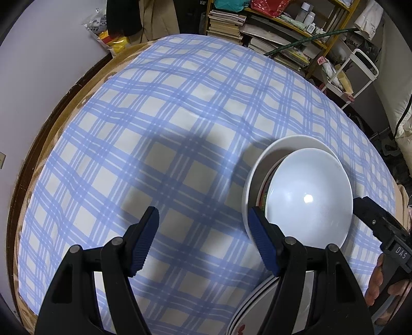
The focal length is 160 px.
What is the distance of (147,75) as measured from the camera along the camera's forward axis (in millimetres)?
225

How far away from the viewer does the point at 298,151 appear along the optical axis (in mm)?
123

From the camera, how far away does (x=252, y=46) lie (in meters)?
0.69

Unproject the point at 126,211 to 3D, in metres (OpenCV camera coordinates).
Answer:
(-0.086, 0.049, 0.158)

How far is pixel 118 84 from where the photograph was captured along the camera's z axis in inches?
8.72

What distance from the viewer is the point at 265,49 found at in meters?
0.67

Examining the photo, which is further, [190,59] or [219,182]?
[190,59]

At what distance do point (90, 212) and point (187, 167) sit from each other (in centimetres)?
13.4

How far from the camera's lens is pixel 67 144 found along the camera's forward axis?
18.1cm

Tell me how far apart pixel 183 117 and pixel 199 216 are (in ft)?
0.40

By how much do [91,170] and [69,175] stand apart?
48mm

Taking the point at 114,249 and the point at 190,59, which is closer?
the point at 114,249

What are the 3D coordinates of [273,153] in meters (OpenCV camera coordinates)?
(0.069, -0.014, 0.146)

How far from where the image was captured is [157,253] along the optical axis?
0.15m

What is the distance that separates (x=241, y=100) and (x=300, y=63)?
0.84 metres

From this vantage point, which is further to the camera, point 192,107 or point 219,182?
point 192,107

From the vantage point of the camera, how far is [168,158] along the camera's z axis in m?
0.18

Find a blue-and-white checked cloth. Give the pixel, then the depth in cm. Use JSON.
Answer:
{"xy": [180, 116], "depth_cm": 19.5}
